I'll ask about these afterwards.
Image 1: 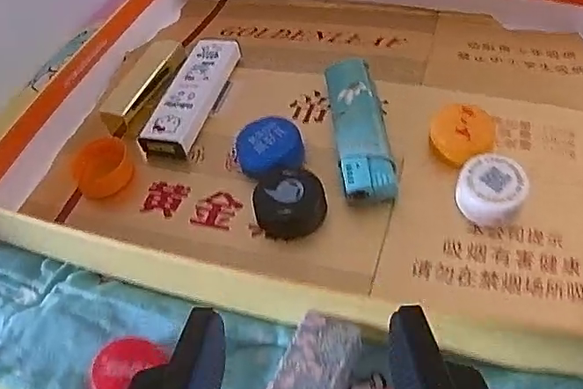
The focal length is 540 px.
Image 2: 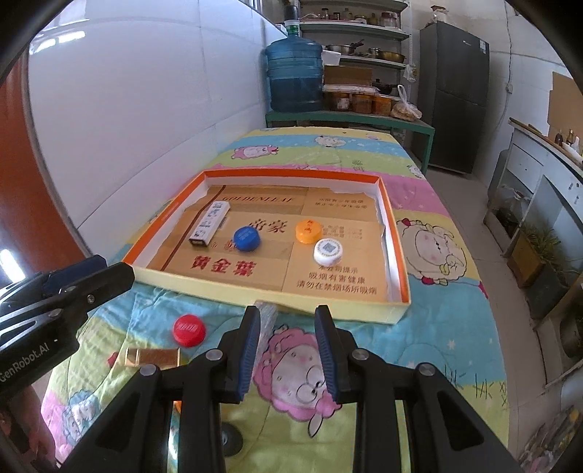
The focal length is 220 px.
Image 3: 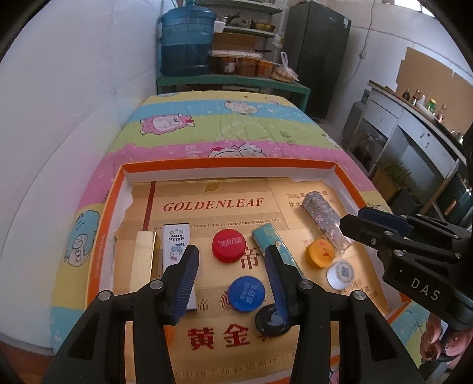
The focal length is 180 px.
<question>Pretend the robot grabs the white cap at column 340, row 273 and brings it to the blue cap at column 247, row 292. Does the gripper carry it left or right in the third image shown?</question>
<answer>left</answer>
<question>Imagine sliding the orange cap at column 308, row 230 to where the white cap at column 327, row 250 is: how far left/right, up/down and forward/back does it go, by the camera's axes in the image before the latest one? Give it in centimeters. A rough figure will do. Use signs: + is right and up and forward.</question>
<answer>2, -2, -2</answer>
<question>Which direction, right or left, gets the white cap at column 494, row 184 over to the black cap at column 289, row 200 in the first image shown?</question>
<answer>left</answer>
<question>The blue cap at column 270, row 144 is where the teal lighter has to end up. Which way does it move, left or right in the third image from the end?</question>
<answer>left</answer>
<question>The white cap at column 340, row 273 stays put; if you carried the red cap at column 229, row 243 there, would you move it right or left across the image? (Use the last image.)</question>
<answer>right</answer>
